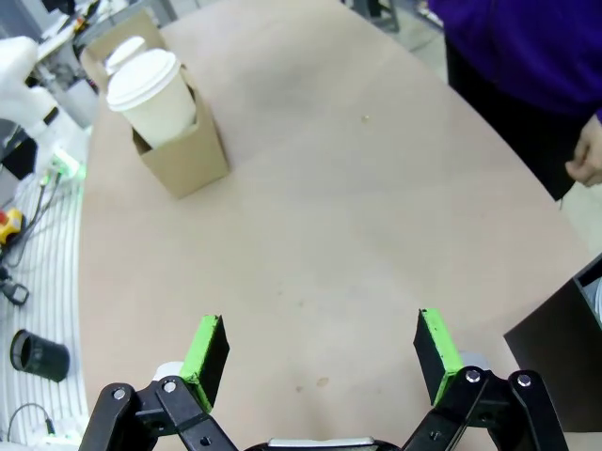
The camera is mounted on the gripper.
depth of the carrier at (186, 158)
39.6 cm
Checking: how far is the surface at (469, 239) from my camera right now?
32.6 cm
Depth to the surface at (277, 132), please.
46.1 cm
Would you say the surface at (313, 321) is behind the surface at (71, 45), depth-wise, from the camera's view? Write 1 for yes and 0 for no.
0
What is the depth value of the surface at (138, 234)?
43.1 cm
Straight-line distance, the surface at (363, 297) to the carrier at (186, 158)?
26.2 cm
20 cm — is the surface at (293, 241) closer than that to the camera? Write 1 for yes and 0 for no.
0
depth from camera for the surface at (363, 297)
32.3 cm
